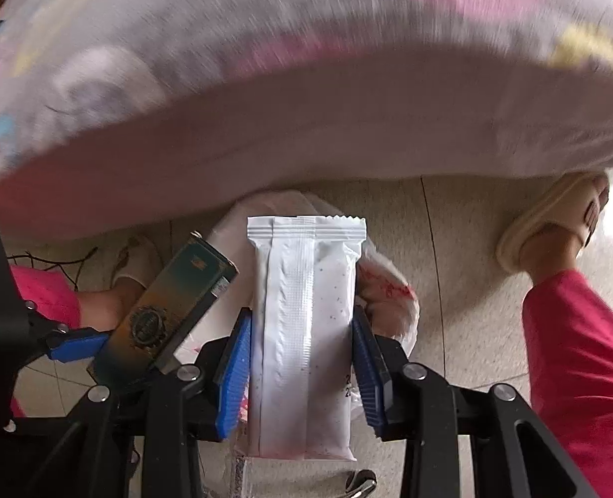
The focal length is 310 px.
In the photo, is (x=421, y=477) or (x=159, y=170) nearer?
(x=421, y=477)

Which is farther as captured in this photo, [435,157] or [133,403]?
[435,157]

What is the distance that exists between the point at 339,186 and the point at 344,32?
0.439 m

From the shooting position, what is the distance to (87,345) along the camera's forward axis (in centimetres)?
14.2

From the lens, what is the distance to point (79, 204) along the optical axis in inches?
8.95

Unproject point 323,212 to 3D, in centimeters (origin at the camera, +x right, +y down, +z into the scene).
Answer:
(1.7, -3.7, 30.8)

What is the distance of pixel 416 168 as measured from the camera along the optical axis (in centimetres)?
27.8

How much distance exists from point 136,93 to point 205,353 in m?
0.120

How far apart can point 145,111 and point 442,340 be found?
51.8cm

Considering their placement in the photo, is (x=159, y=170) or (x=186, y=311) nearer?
(x=186, y=311)

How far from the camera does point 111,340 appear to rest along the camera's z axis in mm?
155

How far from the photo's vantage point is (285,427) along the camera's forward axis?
10.0cm

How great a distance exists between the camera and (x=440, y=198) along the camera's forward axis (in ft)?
1.644

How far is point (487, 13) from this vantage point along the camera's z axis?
0.081 metres

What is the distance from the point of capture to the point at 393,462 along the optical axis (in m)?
0.454

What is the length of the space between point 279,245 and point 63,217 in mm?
283

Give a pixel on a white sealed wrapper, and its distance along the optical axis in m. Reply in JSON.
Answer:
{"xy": [306, 334], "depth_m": 0.110}

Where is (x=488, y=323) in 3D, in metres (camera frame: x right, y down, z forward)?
(0.320, 0.133, 0.462)
